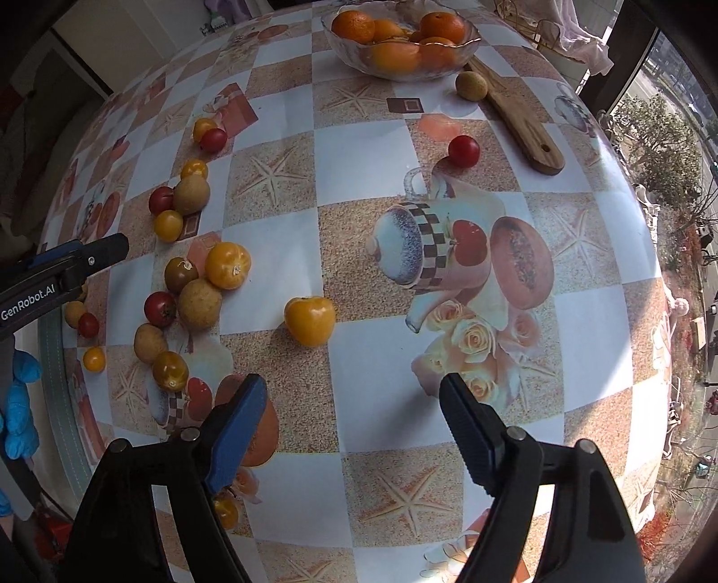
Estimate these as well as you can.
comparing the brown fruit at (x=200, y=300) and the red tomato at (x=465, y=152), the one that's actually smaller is the red tomato.
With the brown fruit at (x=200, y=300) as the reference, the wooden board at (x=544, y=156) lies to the right in the picture.
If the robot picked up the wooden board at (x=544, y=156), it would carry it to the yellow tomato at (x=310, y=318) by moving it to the left in the frame.
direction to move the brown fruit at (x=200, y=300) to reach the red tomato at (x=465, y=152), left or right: right
